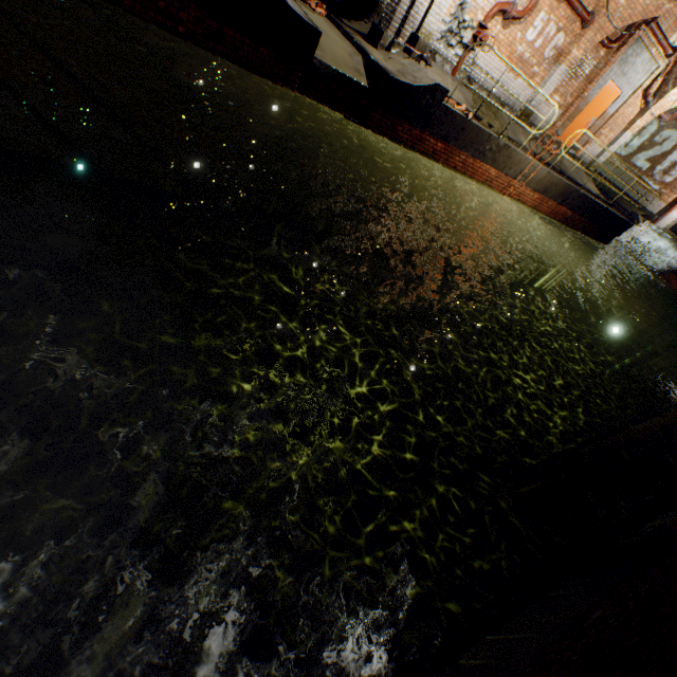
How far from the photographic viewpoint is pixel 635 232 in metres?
18.7

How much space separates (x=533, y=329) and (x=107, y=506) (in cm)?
1672

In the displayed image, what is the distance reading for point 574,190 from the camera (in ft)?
40.0

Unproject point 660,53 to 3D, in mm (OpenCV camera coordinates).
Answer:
(10683, -9455, 11227)

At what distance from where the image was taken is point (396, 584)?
5465 millimetres

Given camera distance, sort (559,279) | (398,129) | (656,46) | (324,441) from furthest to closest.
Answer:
(559,279) > (656,46) > (398,129) > (324,441)

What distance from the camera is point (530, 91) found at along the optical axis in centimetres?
1112

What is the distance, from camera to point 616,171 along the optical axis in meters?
21.5

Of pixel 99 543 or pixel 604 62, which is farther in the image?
pixel 604 62

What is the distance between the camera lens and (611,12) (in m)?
9.44

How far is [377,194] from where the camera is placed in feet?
32.4

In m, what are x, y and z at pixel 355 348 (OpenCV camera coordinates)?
(0.48, 0.28, 9.36)

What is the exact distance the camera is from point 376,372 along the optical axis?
902 centimetres

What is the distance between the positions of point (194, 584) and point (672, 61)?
19.7 m

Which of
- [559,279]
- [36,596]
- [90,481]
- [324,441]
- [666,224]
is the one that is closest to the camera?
[36,596]

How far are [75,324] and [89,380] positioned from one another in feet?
3.97

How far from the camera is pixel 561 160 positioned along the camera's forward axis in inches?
525

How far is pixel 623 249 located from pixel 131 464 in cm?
2485

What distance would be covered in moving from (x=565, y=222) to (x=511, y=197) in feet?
13.2

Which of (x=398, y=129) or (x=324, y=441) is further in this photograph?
(x=398, y=129)

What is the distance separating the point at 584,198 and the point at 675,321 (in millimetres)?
9282

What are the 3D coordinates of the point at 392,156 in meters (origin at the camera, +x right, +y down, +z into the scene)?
(1.46, -4.88, 9.05)

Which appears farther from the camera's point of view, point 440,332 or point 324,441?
point 440,332
